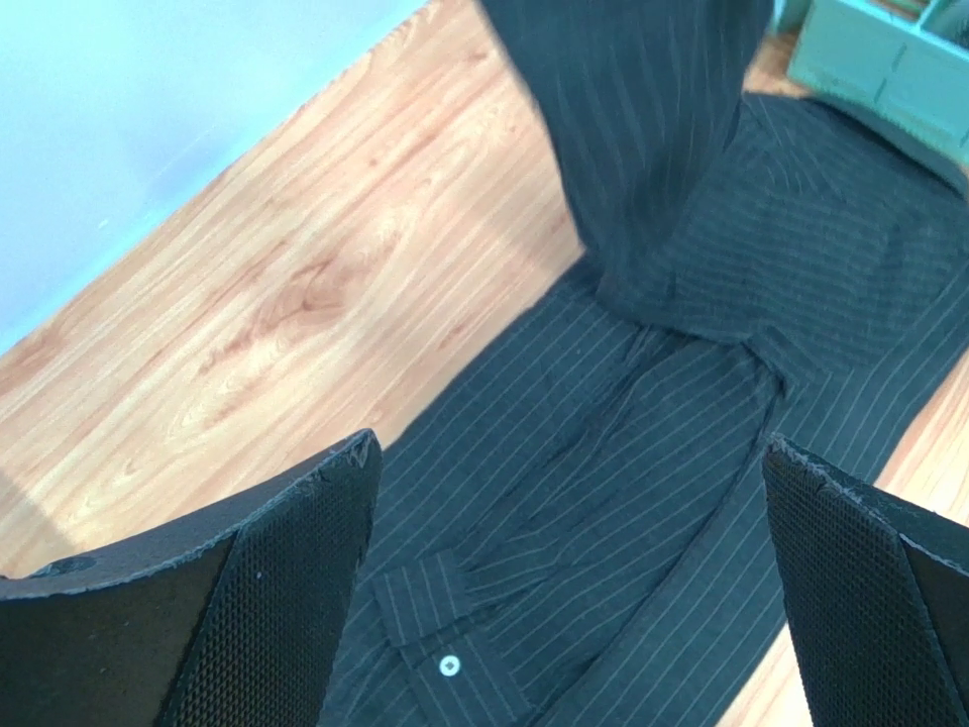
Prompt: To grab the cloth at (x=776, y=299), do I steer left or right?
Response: Right, I think.

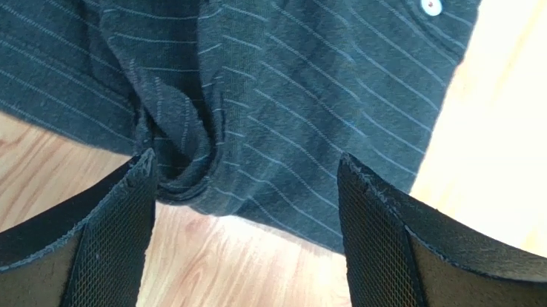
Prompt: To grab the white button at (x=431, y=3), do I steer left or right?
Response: Right, I think.

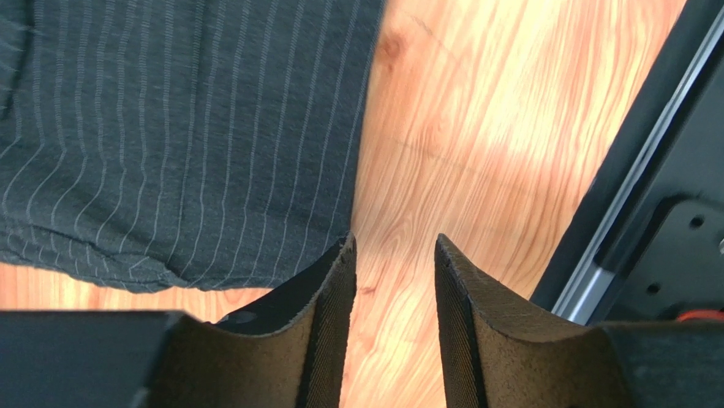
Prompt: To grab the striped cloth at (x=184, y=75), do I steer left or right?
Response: Left, I think.

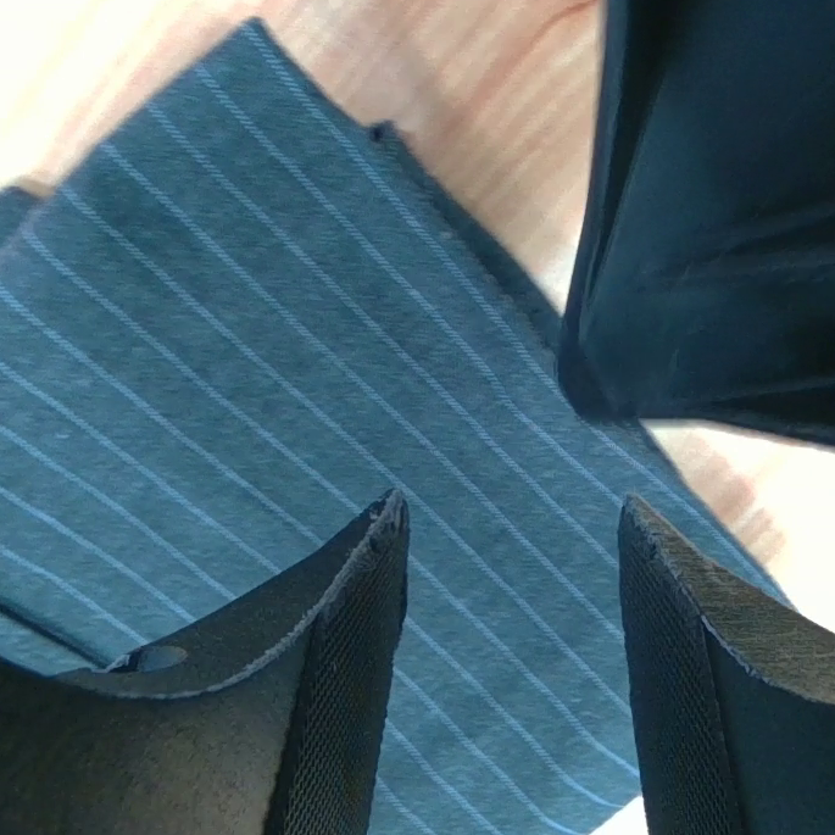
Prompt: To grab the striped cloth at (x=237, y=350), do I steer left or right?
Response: Left, I think.

